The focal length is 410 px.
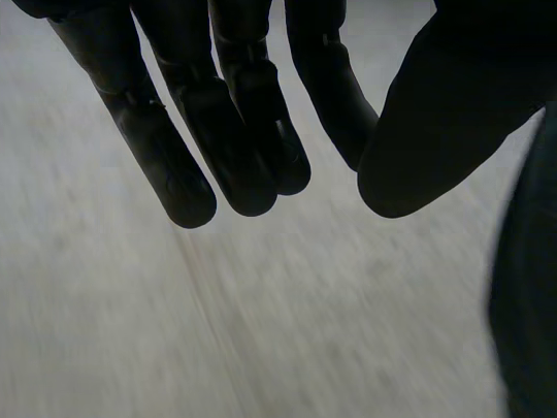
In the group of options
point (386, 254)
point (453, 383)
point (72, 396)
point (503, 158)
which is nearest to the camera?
point (72, 396)

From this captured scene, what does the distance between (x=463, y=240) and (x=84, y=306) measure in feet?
2.284

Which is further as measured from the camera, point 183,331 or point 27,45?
point 27,45

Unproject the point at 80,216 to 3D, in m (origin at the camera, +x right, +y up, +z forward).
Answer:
(-0.311, -0.012, 0.654)

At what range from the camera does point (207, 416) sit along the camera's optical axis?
0.519 metres

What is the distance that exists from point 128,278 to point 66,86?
1.462 feet

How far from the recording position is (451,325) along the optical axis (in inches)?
26.84

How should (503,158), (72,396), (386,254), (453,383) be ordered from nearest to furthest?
1. (72,396)
2. (453,383)
3. (386,254)
4. (503,158)

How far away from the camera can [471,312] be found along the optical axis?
70.7cm

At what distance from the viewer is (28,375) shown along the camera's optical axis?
0.505 m

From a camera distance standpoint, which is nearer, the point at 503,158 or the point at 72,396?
the point at 72,396

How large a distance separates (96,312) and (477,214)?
763mm

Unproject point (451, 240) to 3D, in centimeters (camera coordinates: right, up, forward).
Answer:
(35.1, -6.5, 80.2)

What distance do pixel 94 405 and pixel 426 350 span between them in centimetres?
49.0

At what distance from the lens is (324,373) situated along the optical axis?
0.585m

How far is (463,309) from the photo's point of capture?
708mm

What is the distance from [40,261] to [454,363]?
65.5cm

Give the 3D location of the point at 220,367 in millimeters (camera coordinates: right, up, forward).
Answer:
(-80, -221, 559)

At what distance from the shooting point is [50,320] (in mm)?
550

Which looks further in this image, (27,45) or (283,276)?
(27,45)

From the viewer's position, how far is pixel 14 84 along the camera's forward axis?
2.589ft

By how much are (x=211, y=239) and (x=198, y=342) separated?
6.82 inches

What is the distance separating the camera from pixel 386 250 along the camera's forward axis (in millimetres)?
750
